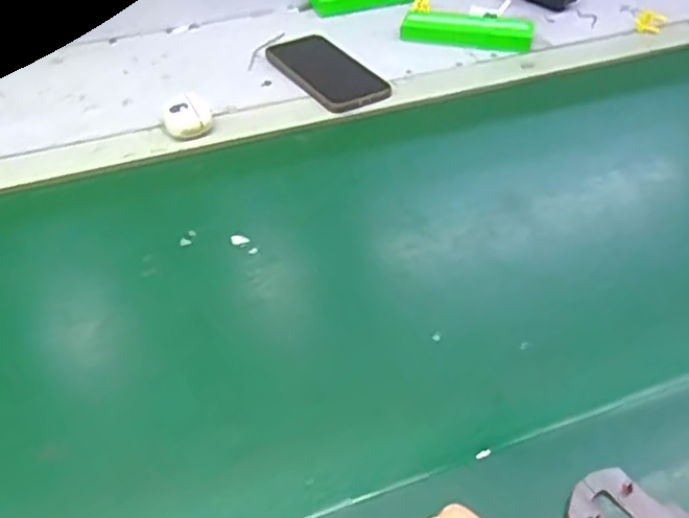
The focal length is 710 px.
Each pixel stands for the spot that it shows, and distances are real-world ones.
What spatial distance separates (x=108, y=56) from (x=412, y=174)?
42.1 cm

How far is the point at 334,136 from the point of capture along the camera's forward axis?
2.249ft

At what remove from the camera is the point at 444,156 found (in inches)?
25.92

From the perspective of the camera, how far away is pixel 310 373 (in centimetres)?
51.1

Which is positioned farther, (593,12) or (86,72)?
(593,12)

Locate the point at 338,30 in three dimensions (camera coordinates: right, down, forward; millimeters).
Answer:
(-7, -276, 857)

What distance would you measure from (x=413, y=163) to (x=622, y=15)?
16.74 inches

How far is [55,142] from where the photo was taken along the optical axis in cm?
68.0

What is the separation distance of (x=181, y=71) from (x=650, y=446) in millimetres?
610

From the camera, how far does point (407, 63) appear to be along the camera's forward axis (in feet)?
2.596

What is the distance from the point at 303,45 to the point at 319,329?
15.82 inches

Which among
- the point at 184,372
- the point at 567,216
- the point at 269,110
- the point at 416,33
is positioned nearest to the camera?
the point at 184,372

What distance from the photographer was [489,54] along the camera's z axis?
0.814 metres

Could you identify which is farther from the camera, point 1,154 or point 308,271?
point 1,154

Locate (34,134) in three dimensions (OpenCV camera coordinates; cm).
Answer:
(-30.1, -12.1, 69.1)

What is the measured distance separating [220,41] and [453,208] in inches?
15.90

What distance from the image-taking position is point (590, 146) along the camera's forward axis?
0.669 metres

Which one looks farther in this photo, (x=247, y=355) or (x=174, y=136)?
(x=174, y=136)

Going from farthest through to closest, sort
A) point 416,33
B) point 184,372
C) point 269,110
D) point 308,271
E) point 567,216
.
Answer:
point 416,33
point 269,110
point 567,216
point 308,271
point 184,372

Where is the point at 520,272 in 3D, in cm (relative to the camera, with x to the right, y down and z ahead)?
(14.6, 1.1, 58.7)

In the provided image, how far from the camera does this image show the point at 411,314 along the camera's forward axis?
534 millimetres

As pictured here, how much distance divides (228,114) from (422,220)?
248 mm

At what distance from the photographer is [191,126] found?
680 millimetres
